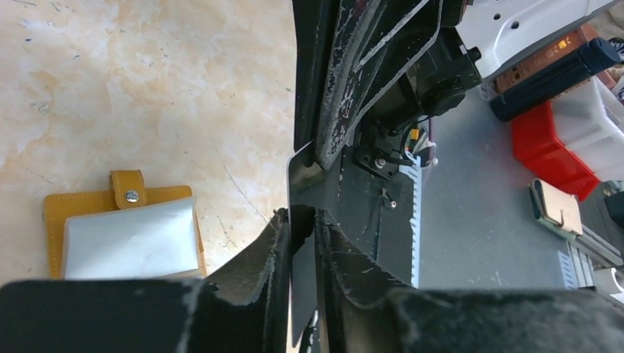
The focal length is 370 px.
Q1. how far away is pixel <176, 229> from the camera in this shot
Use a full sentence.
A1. In camera coordinates, pixel <176, 229> has a depth of 27.3 cm.

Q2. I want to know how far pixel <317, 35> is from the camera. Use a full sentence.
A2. Pixel <317, 35> sits 11.7 cm from the camera.

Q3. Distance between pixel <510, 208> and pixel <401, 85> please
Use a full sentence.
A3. The direct distance between pixel <510, 208> and pixel <401, 85> works out to 33.9 cm.

